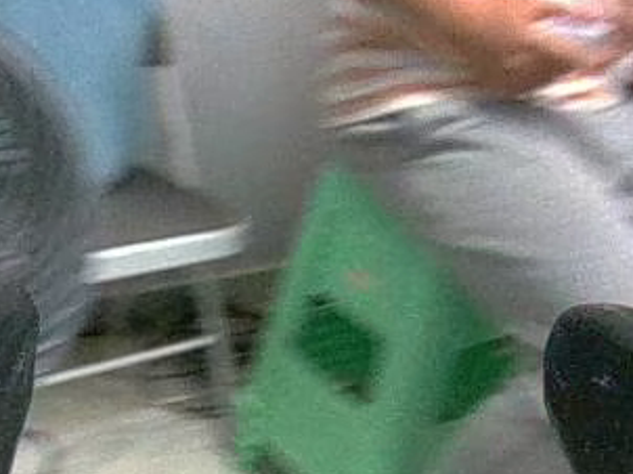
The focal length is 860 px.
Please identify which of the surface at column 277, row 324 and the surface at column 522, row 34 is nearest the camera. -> the surface at column 522, row 34
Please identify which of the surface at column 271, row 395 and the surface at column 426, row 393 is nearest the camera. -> the surface at column 426, row 393
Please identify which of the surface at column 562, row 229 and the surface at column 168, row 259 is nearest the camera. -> the surface at column 562, row 229
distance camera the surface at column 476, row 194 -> 83.8cm
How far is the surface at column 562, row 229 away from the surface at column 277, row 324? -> 45.1cm
